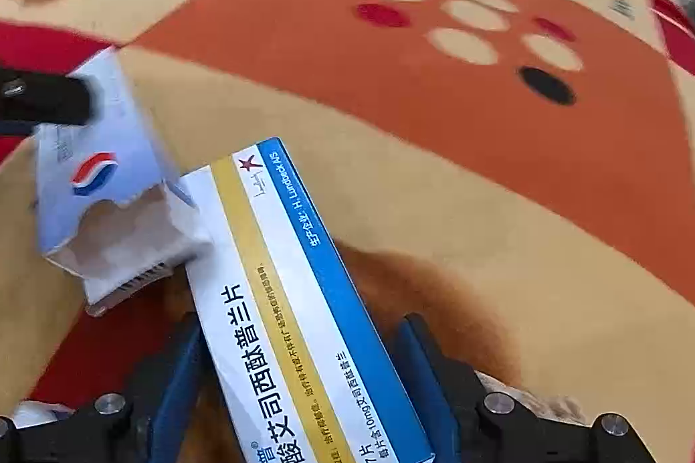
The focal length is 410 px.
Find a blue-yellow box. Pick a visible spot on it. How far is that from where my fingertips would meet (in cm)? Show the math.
Where the fingertips would meet: at (299, 333), depth ≈ 12.9 cm
Blue-yellow box: at (313, 346), depth ≈ 10.0 cm
Ahead = object depth - fingertip depth = 10.0 - 12.9 = -2.9 cm
Right of the fingertips ≈ 0.3 cm
Down from the fingertips ≈ -0.4 cm
Distance = sqrt(ahead^2 + right^2 + down^2) = sqrt((-2.9)^2 + 0.3^2 + (-0.4)^2) = 2.9 cm
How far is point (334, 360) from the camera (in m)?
0.098
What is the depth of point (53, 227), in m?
0.113
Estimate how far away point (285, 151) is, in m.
0.136
